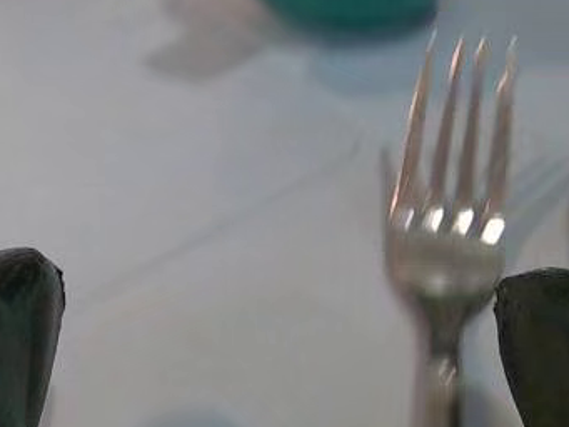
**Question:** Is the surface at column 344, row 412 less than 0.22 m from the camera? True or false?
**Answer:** True.

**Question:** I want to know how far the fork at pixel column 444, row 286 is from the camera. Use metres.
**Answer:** About 0.140 m.

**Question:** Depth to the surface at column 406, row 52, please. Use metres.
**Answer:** About 0.218 m.

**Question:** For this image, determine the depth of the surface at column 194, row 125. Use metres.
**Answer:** About 0.185 m.

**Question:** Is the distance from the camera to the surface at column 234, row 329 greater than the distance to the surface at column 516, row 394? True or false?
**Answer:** True.

